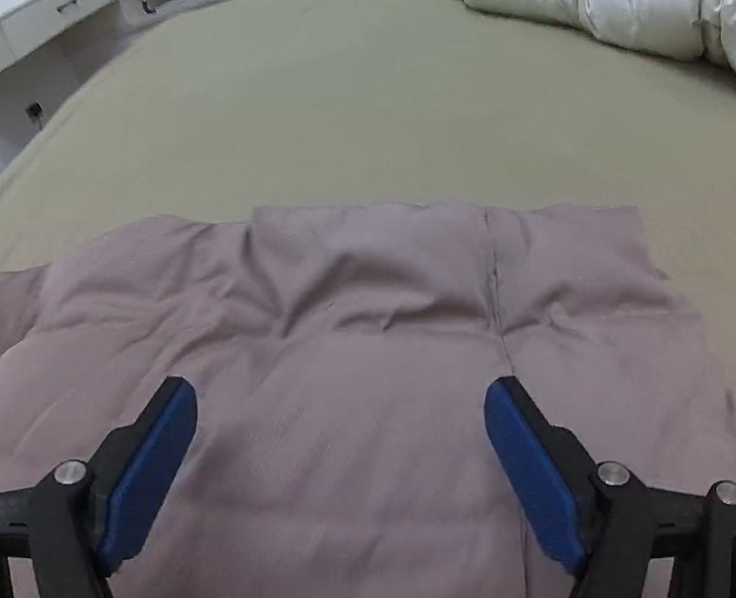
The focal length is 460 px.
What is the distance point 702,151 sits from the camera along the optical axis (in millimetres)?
305

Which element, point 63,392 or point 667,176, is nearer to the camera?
point 63,392

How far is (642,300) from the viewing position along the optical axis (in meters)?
0.18

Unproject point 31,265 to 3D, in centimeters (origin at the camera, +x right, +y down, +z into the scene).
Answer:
(-33.9, -2.7, 36.7)

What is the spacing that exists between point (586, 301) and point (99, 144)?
0.62 m

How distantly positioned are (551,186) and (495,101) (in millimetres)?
150

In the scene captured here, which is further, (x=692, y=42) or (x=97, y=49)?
(x=97, y=49)

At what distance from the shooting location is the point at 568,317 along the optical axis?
0.18m

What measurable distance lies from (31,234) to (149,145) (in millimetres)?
180

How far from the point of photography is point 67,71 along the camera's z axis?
1.74 metres

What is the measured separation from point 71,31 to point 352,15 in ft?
6.20

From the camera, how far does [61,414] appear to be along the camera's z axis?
17.5 centimetres

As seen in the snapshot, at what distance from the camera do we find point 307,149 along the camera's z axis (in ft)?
1.31

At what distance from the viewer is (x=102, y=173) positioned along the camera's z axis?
460 millimetres

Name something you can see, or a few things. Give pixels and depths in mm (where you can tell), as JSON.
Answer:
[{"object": "mauve puffer jacket", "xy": [335, 353]}, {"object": "olive bed", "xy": [335, 95], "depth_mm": 469}]

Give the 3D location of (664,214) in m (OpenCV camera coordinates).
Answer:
(0.212, -0.055, 0.270)

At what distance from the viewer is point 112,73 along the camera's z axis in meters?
0.81

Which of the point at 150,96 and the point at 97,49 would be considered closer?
the point at 150,96
